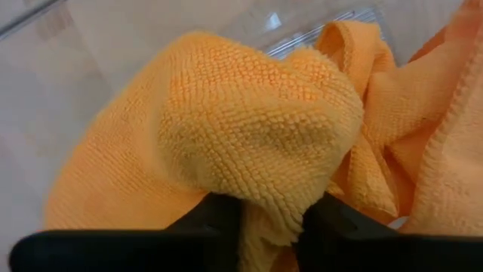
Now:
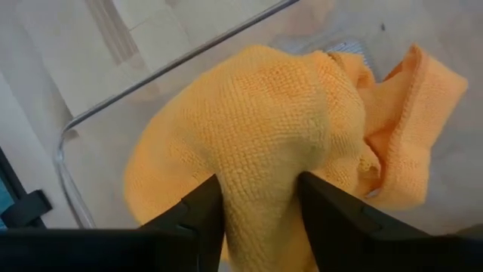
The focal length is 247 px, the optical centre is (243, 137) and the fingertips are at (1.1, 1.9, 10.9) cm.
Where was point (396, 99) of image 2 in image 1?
[435, 86]
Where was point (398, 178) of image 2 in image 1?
[435, 210]
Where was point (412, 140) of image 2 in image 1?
[462, 151]
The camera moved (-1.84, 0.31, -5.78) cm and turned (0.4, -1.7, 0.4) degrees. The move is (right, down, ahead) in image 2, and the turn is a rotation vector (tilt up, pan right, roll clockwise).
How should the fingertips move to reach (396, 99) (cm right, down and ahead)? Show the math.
Same point in image 1: (435, 86)
Lens distortion: small
With the camera's turn undone = (435, 86) rotated by (-0.4, 1.7, -0.4) degrees = (446, 85)
Parallax in x = 446 − 396 = 50 px
Pixels from centre = 446 − 243 = 203 px
Depth = (focal length × move right − pixels from centre × move ahead) / parallax = (247 × (-1.84) − 203 × (-5.78)) / 50 = (-454.48 − (-1173.34)) / 50 = 718.86 / 50 = 14.4 cm
Right of the camera = (x − centre x) × depth / focal length = (396 − 243) × 14.4 / 247 = 8.9 cm
Down from the camera = (y − centre y) × depth / focal length = (99 − 137) × 14.4 / 247 = -2.2 cm
From the fingertips = (right, down, depth) − fingertips = (8.9, -2.2, 14.4) − (1.1, 1.9, 10.9) = (7.8, -4.1, 3.5) cm
Between the fingers? no
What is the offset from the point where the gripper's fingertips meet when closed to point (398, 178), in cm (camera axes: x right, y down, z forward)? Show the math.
Same point in image 1: (435, 210)
Lens distortion: small
With the camera's turn undone = (435, 210) rotated by (-0.4, 1.7, -0.4) degrees = (448, 212)
Parallax in x = 448 − 398 = 50 px
Pixels from centre = 448 − 243 = 205 px
Depth = (focal length × move right − pixels from centre × move ahead) / parallax = (247 × (-1.84) − 205 × (-5.78)) / 50 = (-454.48 − (-1184.9)) / 50 = 730.42 / 50 = 14.6 cm
Right of the camera = (x − centre x) × depth / focal length = (398 − 243) × 14.6 / 247 = 9.2 cm
Down from the camera = (y − centre y) × depth / focal length = (178 − 137) × 14.6 / 247 = 2.4 cm
From the fingertips = (right, down, depth) − fingertips = (9.2, 2.4, 14.6) − (1.1, 1.9, 10.9) = (8.1, 0.5, 3.7) cm
Between the fingers? no
